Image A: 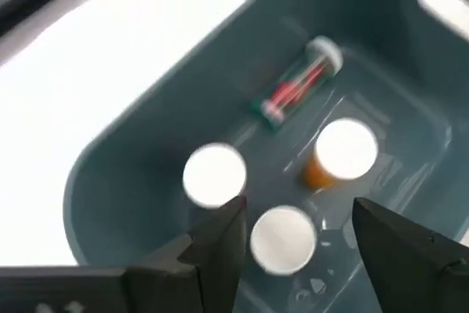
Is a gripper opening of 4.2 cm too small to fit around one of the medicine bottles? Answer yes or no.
no

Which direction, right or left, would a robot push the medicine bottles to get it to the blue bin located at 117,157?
left

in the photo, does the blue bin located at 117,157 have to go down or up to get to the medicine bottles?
down

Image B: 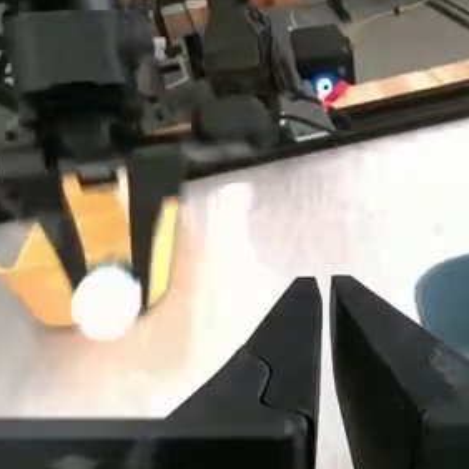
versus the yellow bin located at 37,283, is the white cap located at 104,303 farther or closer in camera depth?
closer

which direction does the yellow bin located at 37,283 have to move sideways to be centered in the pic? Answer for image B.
right

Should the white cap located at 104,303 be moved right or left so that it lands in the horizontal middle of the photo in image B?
right

